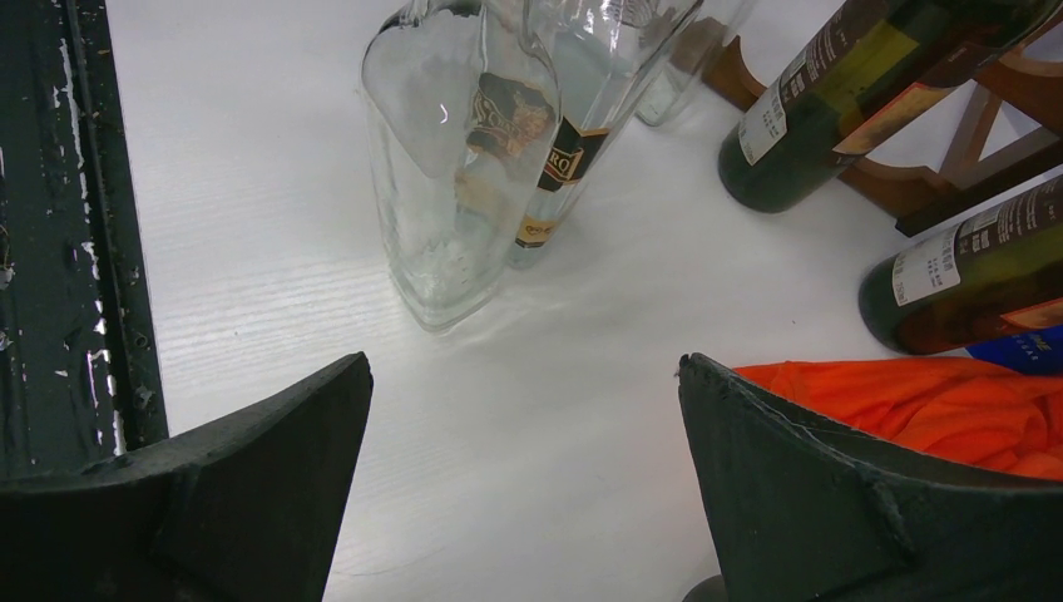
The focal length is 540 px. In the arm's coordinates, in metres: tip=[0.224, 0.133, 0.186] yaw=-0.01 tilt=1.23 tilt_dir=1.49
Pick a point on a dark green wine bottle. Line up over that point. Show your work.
Dark green wine bottle: at (968, 289)
Where the gripper would land: (462, 431)
Offset right in the picture ≈ 0.285 m
Offset up in the picture ≈ 0.079 m
Picture right, in the arm's axes = (cos(yaw), sin(yaw)) = (cos(-0.01), sin(-0.01)) = (1.000, -0.010)
Picture up, in the arm's axes = (-sin(yaw), cos(yaw)) = (0.010, 1.000)
Move = offset right × picture right + offset up × picture up = 0.285 × (1.000, -0.010) + 0.079 × (0.010, 1.000) = (0.286, 0.076) m
Goal = tip + move = (0.224, 0.133) + (0.286, 0.076) = (0.510, 0.209) m
Distance to move = √(0.286² + 0.076²) = 0.296 m
Lined up before the move (within 0.02 m)? 0.296 ≥ 0.02, so no
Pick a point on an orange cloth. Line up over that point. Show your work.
Orange cloth: at (958, 408)
Where the gripper would land: (462, 431)
Offset right in the picture ≈ 0.299 m
Offset up in the picture ≈ 0.015 m
Picture right, in the arm's axes = (cos(yaw), sin(yaw)) = (cos(-0.01), sin(-0.01)) = (1.000, -0.010)
Picture up, in the arm's axes = (-sin(yaw), cos(yaw)) = (0.010, 1.000)
Move = offset right × picture right + offset up × picture up = 0.299 × (1.000, -0.010) + 0.015 × (0.010, 1.000) = (0.299, 0.012) m
Goal = tip + move = (0.224, 0.133) + (0.299, 0.012) = (0.523, 0.145) m
Distance to move = √(0.299² + 0.012²) = 0.299 m
Lined up before the move (within 0.02 m)? 0.299 ≥ 0.02, so no
